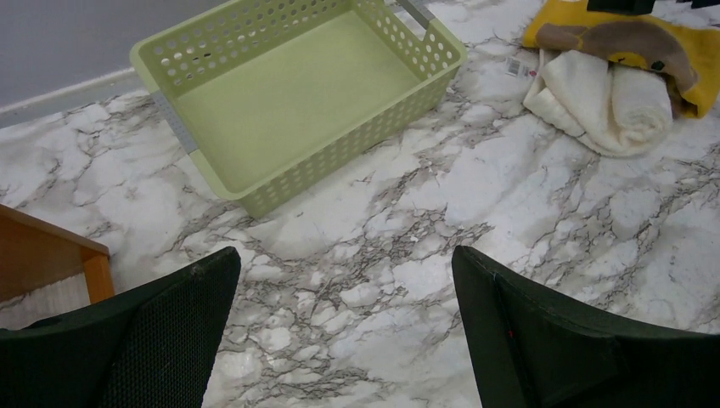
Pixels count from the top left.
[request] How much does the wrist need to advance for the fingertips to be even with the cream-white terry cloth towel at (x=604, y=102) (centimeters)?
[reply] about 28.3 centimeters
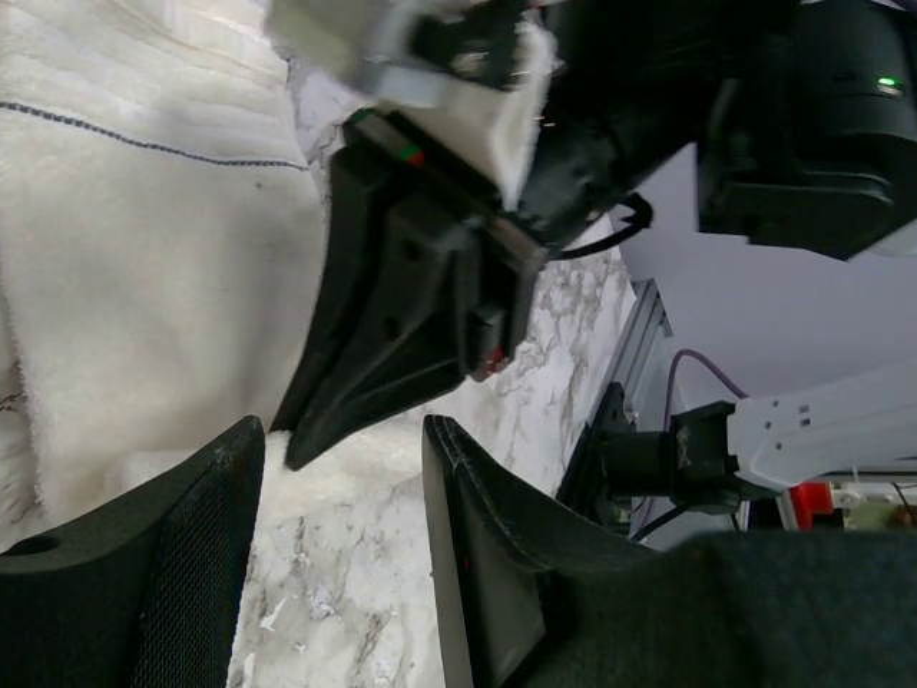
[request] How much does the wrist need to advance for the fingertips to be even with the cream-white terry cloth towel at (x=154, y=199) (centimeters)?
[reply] about 13.5 centimeters
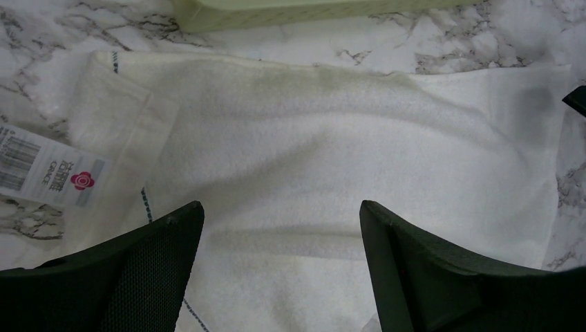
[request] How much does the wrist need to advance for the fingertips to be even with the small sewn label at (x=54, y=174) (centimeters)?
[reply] about 1.9 centimeters
